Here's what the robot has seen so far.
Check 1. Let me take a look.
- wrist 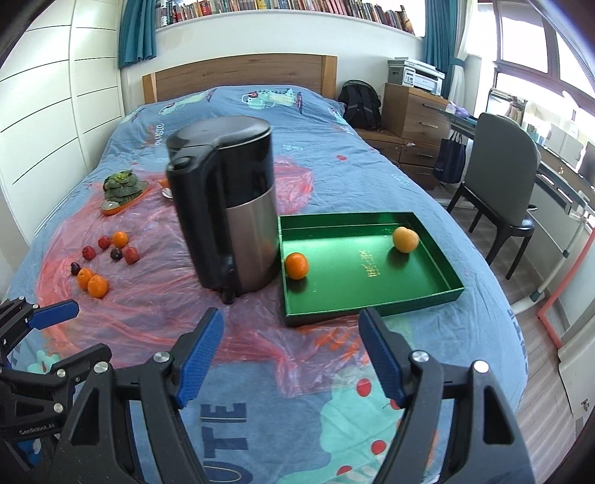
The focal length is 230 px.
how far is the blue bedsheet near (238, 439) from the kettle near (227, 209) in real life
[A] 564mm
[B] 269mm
[B] 269mm
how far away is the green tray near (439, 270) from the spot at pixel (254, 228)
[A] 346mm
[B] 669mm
[A] 346mm
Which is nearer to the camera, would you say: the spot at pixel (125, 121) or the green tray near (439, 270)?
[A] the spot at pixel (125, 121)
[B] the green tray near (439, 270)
[B] the green tray near (439, 270)
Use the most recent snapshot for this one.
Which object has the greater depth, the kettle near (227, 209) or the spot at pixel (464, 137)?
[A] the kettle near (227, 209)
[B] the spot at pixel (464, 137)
[B] the spot at pixel (464, 137)
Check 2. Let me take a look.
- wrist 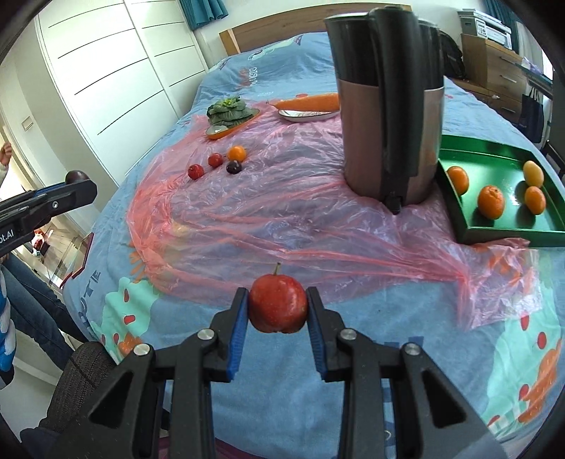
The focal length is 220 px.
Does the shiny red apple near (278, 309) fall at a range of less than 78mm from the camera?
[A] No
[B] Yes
[A] No
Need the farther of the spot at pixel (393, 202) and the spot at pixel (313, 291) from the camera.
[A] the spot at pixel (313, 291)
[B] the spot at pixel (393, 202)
[B] the spot at pixel (393, 202)
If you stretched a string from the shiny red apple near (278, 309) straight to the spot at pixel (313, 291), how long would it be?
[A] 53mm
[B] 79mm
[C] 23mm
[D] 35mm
[C] 23mm
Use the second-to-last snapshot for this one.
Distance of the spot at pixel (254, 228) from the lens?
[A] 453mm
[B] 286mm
[B] 286mm
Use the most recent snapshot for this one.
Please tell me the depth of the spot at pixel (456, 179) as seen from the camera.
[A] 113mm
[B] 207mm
[B] 207mm
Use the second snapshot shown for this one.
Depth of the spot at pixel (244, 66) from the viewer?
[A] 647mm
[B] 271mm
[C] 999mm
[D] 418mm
[C] 999mm
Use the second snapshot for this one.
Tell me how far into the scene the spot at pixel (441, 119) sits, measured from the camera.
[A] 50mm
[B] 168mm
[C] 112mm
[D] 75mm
[B] 168mm
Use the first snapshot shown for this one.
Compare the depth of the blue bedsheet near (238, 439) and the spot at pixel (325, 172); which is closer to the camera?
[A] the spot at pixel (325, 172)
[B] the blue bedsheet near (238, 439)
[B] the blue bedsheet near (238, 439)
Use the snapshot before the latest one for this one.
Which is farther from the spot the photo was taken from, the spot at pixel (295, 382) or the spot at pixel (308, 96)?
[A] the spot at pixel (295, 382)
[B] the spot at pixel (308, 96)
[B] the spot at pixel (308, 96)
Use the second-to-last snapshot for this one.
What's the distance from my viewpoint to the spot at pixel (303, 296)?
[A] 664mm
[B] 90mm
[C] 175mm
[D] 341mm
[D] 341mm
